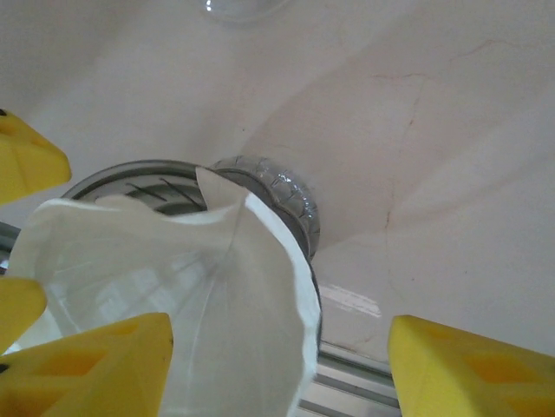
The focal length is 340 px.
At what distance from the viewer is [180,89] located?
272mm

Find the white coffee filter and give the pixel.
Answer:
(199, 304)

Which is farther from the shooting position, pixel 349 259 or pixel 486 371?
pixel 349 259

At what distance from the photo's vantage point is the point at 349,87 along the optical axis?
260 millimetres

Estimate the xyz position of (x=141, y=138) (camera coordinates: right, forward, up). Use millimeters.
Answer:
(-111, 282, 58)

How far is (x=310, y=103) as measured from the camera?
0.867 ft

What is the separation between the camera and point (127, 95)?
10.91 inches

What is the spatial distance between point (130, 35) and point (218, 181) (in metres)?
0.238

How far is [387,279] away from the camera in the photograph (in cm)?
28.1

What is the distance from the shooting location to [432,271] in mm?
276

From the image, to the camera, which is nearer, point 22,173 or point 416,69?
point 22,173

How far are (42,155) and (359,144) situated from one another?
0.678 feet

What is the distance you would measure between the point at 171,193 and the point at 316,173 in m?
0.174

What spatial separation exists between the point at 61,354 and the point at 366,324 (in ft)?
0.854

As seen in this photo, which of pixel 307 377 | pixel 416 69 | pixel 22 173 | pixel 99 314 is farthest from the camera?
pixel 416 69

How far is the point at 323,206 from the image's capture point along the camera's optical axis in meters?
0.276

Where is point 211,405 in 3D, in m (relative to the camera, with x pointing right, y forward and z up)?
(-0.024, 0.124, -0.072)

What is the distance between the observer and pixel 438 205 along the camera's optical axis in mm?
267
